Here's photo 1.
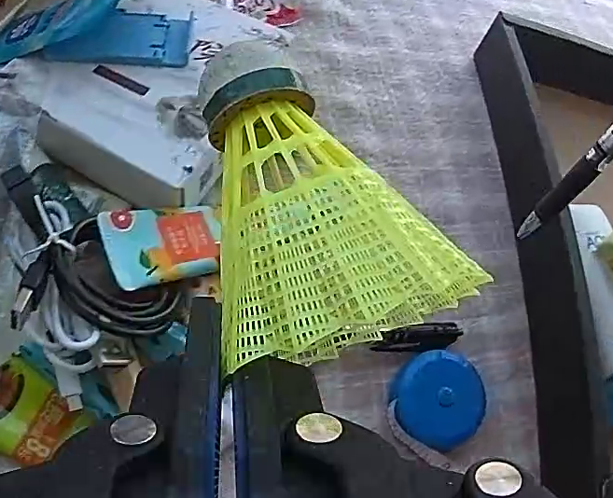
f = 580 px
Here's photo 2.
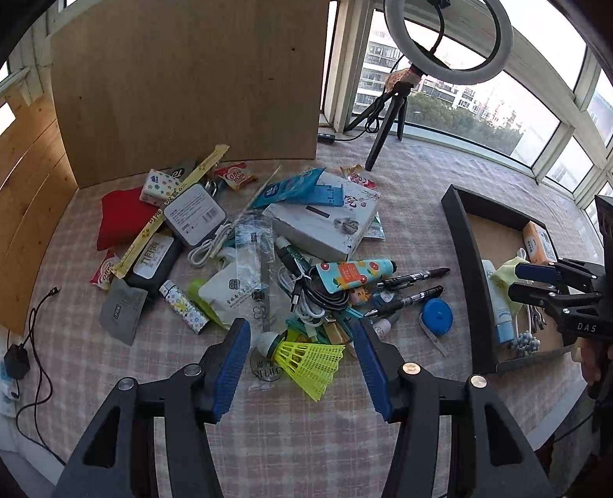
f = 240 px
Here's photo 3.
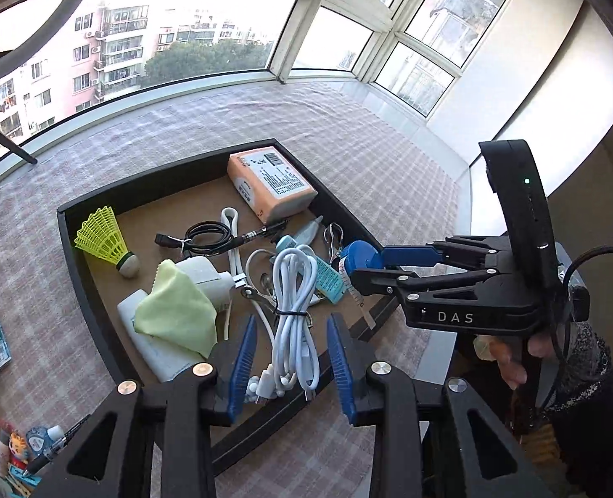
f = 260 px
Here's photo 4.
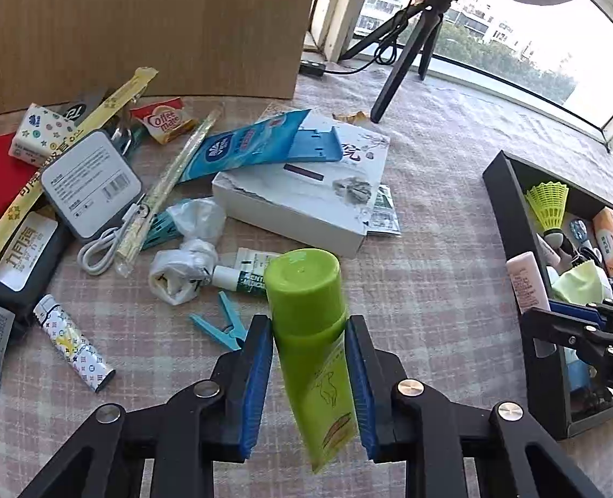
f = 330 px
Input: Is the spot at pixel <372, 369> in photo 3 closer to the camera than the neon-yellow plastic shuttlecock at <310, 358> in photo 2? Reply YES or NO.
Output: YES
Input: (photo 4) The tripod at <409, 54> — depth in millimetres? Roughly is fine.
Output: 328 mm
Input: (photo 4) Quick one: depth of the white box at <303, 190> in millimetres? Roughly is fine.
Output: 242 mm
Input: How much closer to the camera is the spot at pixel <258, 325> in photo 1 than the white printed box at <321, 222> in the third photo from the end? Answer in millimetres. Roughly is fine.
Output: 180 mm
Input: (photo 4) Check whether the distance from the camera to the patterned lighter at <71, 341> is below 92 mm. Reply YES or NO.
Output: NO
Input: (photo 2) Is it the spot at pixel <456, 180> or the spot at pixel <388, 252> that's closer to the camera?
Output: the spot at pixel <388, 252>
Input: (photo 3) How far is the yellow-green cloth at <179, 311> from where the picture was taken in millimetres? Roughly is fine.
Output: 193 mm
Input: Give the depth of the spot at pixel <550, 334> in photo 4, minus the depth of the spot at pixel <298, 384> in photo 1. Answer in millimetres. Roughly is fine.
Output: 57 mm
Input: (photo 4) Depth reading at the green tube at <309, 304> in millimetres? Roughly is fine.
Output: 109 mm
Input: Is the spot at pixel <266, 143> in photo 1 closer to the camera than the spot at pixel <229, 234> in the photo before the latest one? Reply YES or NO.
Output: YES
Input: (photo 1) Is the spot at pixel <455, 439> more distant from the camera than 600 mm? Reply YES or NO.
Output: NO
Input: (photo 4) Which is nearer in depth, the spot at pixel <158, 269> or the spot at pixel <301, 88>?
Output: the spot at pixel <158, 269>
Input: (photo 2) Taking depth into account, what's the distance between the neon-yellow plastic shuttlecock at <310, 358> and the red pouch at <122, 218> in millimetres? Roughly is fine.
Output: 313 mm
